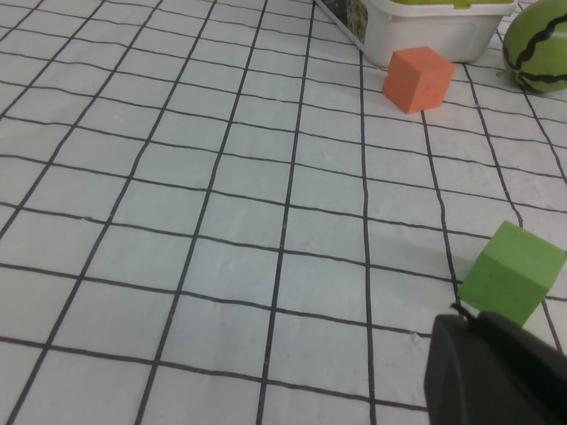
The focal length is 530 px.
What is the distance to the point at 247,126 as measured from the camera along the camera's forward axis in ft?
1.26

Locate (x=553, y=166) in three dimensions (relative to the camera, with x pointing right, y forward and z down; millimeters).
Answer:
(200, 408, -34)

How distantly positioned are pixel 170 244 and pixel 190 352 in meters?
0.07

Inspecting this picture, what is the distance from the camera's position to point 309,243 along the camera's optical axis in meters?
0.30

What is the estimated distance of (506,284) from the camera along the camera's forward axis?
0.887 ft

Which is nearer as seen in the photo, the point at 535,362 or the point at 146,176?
the point at 535,362

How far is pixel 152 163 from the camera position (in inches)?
13.23

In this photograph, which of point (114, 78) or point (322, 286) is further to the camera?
point (114, 78)

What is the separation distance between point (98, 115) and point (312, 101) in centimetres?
16.3

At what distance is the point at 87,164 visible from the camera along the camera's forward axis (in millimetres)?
325

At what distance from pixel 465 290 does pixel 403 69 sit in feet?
0.66

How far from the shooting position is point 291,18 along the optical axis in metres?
0.54

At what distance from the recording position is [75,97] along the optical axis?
1.236ft

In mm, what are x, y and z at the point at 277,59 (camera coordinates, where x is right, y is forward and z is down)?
(-6, 467, -133)

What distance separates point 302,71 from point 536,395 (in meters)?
0.40

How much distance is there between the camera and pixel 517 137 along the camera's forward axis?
43.0 centimetres

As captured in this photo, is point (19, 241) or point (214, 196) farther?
point (214, 196)

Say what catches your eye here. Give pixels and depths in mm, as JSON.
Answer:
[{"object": "green cube", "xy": [512, 272], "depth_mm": 266}]
